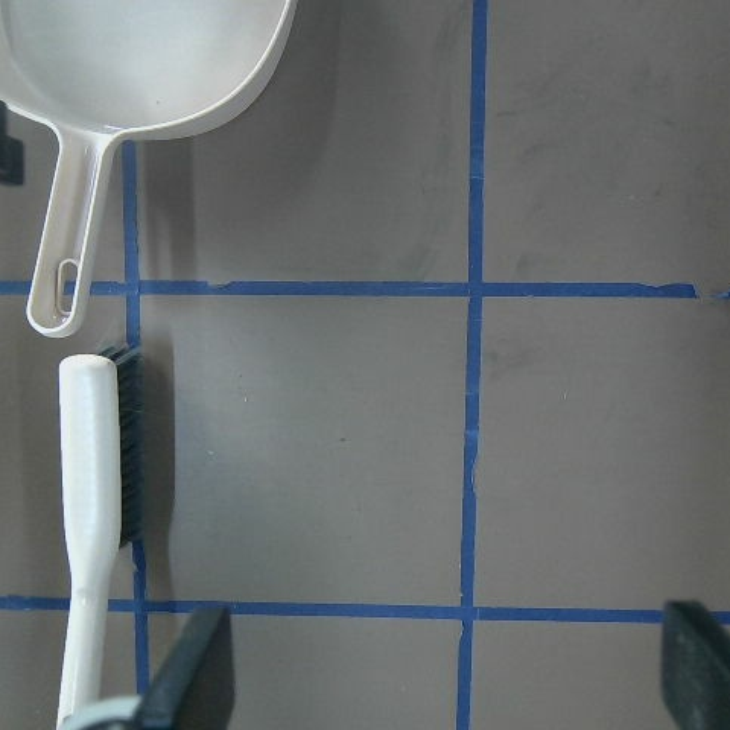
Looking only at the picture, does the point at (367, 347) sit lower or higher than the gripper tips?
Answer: Higher.
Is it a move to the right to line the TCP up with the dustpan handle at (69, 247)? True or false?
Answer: False.
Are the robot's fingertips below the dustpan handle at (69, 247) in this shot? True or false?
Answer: True.
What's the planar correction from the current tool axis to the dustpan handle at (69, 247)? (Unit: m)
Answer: Left: 0.219 m and up: 0.106 m.
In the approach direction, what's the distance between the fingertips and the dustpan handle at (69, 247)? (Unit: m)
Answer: Approx. 0.301 m.
